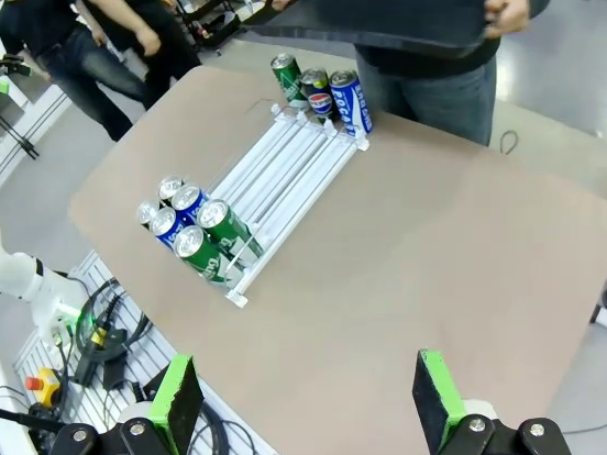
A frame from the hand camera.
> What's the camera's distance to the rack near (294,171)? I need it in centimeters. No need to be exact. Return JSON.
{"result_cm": 75}
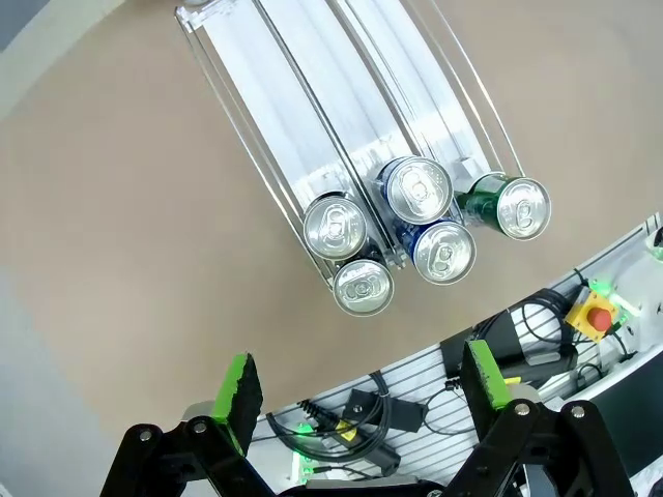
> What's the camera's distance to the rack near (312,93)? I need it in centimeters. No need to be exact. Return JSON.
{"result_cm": 39}
